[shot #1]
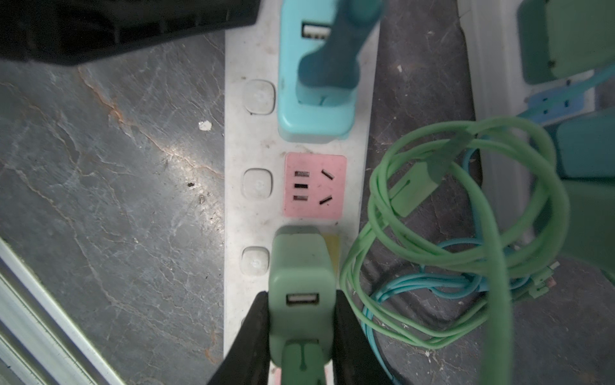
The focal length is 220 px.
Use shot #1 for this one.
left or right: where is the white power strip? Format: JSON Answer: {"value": "right"}
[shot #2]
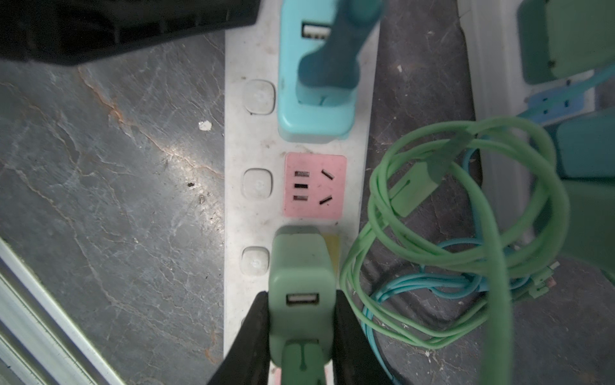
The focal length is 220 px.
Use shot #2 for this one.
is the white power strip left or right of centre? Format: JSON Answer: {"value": "right"}
